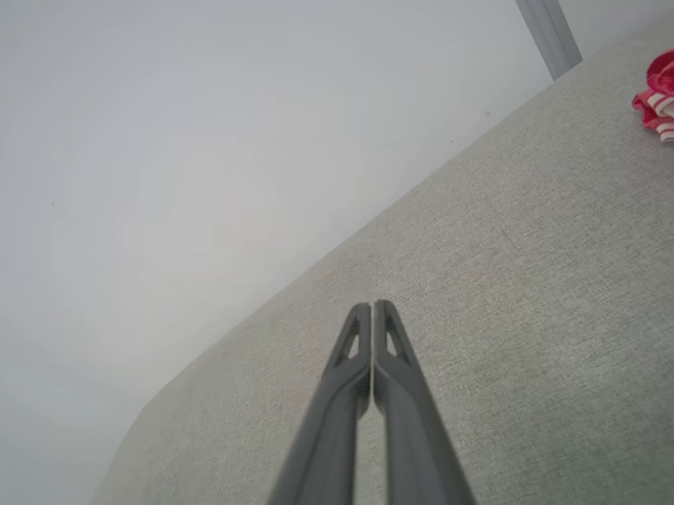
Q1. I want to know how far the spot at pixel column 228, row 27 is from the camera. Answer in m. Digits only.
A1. 0.417

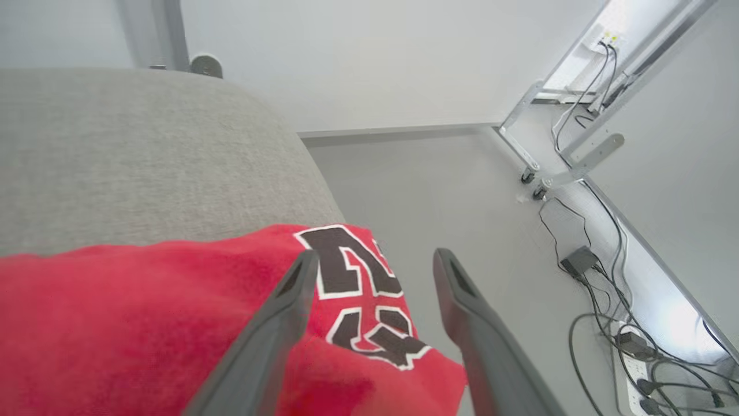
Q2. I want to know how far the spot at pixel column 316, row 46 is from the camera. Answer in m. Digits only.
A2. 0.468

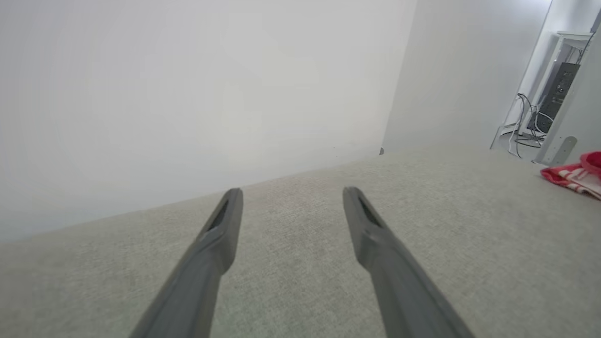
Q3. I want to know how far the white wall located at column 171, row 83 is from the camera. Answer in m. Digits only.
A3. 0.328

